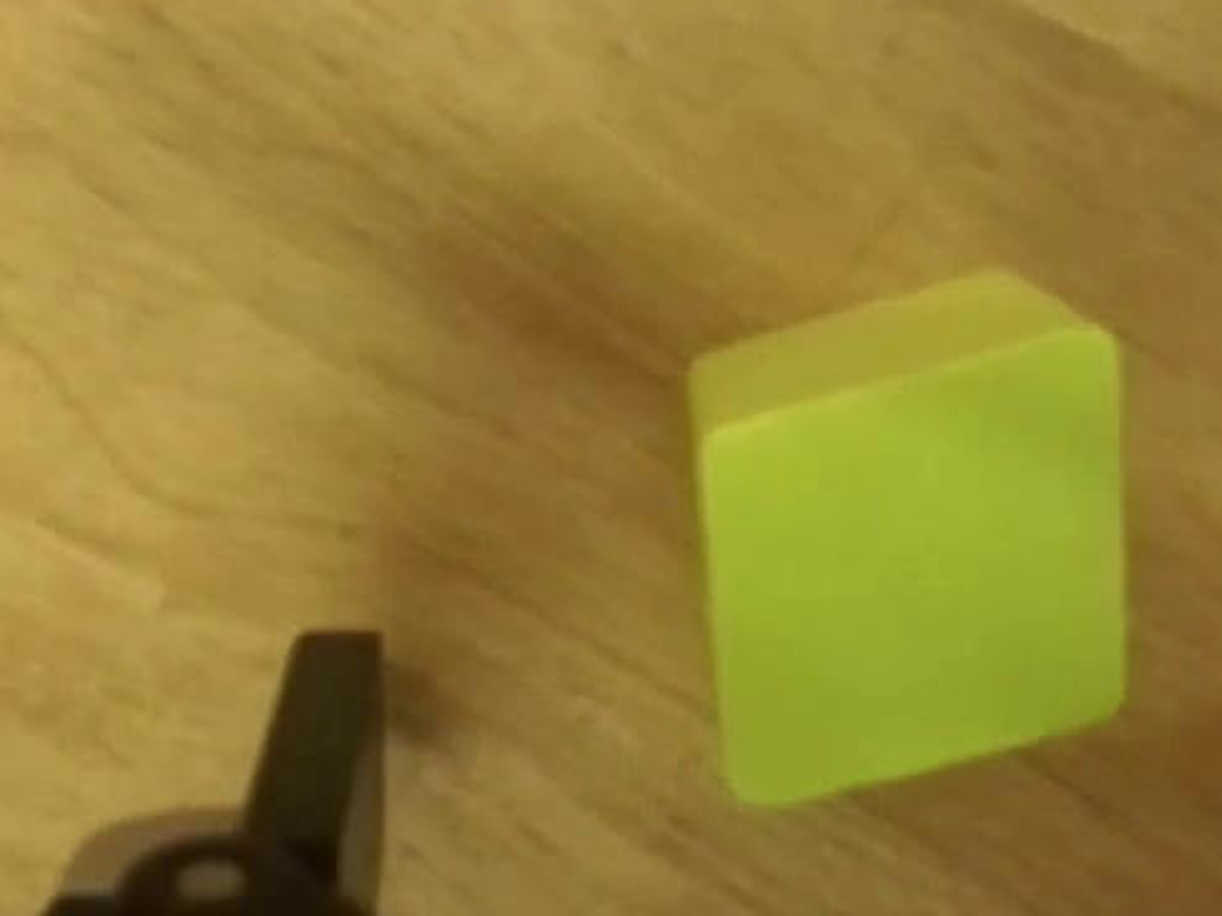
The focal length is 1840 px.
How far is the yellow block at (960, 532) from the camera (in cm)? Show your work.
Physical size: about 2.9 cm
Edges: (700, 554), (1125, 519)
Apparent size = sqrt((1125 - 700)^2 + (554 - 519)^2) = 426 px
Distance = focal length * physical size / apparent size = 1840 * 2.9 / 426 = 12.5 cm
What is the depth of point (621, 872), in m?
0.17
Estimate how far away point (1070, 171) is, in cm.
15.4
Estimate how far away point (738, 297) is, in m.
0.16
